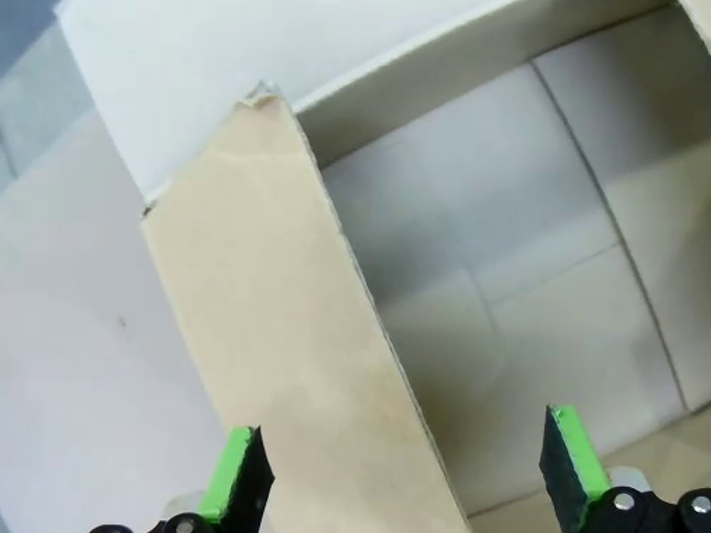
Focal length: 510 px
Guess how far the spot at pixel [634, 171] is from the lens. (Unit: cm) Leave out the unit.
27.4

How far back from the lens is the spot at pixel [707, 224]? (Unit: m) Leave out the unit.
0.264

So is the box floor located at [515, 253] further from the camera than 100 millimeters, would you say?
Yes.

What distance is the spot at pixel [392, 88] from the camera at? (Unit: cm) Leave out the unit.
24.1

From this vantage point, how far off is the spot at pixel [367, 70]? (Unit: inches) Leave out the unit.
8.4

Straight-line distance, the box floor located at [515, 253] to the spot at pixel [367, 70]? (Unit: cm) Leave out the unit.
14.6

